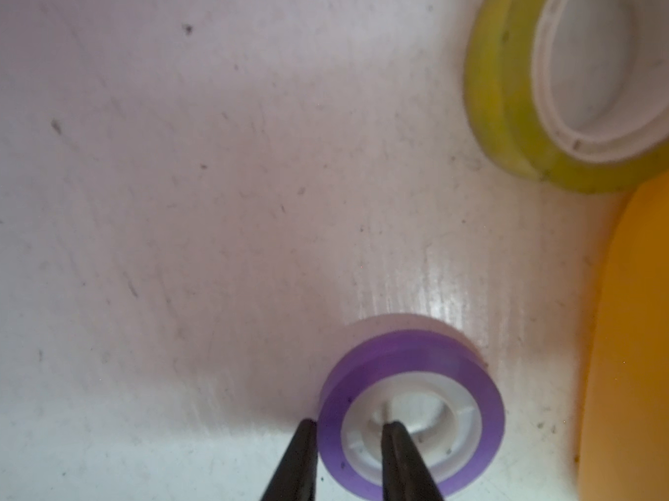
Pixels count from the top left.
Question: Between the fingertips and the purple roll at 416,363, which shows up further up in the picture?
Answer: The purple roll at 416,363.

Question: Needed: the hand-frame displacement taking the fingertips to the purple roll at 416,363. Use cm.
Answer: Right by 1.8 cm, up by 2.5 cm, forward by 0.3 cm.

